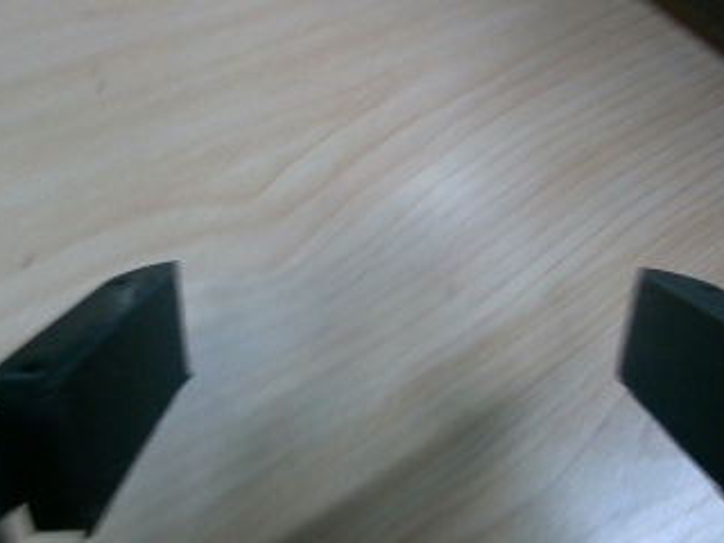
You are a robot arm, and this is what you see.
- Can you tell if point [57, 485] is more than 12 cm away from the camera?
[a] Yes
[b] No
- [b] No
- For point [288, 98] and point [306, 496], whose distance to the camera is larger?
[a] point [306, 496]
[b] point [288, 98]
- [b] point [288, 98]
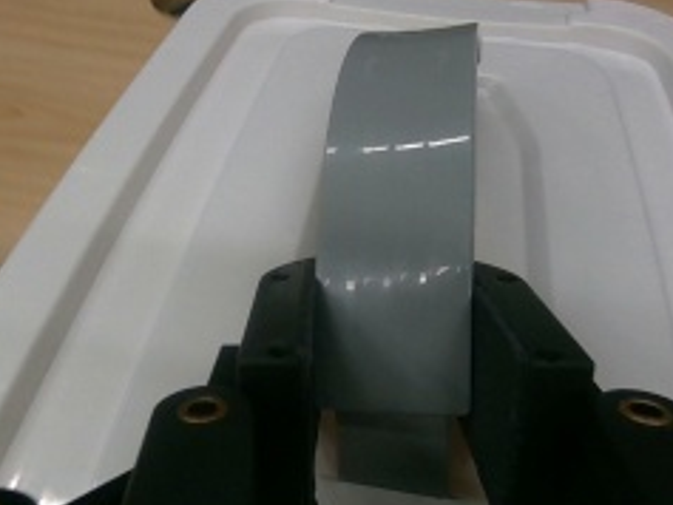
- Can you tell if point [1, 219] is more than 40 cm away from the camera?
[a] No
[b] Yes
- [a] No
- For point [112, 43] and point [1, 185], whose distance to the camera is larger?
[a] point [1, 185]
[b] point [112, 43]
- [b] point [112, 43]
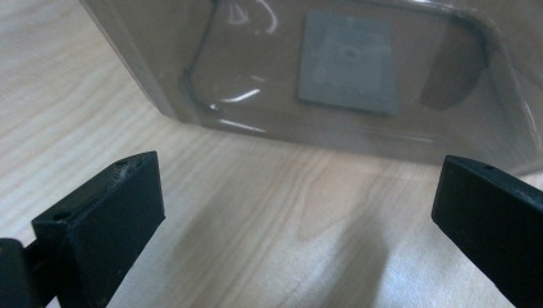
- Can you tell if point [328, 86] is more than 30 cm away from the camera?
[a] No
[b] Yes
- [a] No
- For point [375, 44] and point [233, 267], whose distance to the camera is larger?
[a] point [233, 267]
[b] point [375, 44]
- [b] point [375, 44]
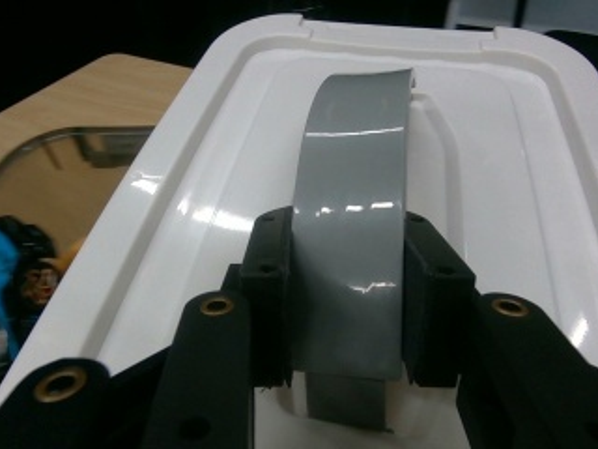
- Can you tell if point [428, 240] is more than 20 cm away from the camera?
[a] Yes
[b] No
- [b] No
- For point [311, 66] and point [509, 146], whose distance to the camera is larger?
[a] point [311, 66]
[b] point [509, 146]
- [a] point [311, 66]
